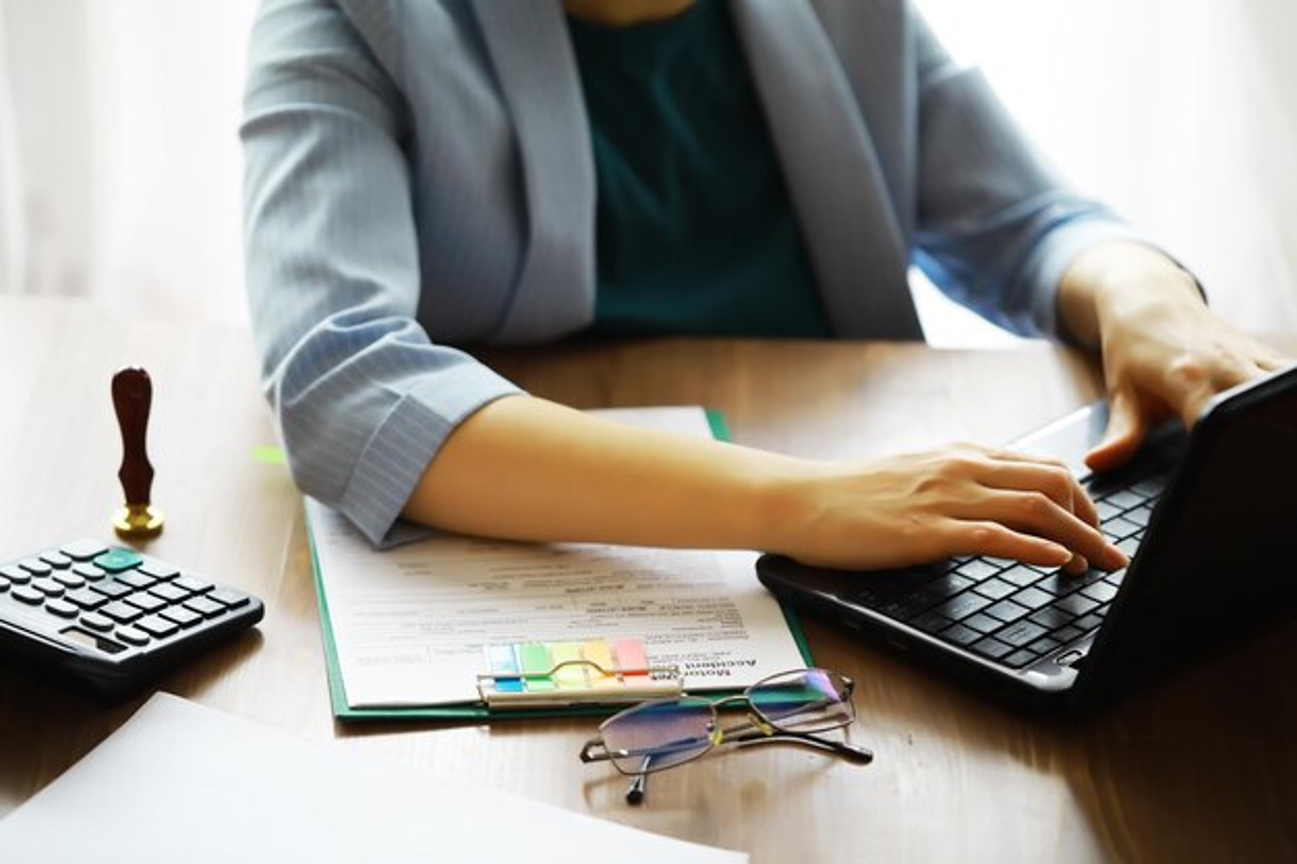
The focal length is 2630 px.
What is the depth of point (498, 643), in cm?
124.7
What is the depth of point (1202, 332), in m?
1.531
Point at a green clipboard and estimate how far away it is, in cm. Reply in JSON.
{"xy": [477, 707], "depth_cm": 119.7}
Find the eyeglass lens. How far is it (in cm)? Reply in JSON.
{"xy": [804, 701], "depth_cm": 120.3}
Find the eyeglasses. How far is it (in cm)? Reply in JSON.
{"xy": [705, 732], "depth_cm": 118.1}
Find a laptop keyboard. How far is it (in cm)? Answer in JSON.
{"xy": [1016, 591], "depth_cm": 126.8}
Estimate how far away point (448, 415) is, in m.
1.364
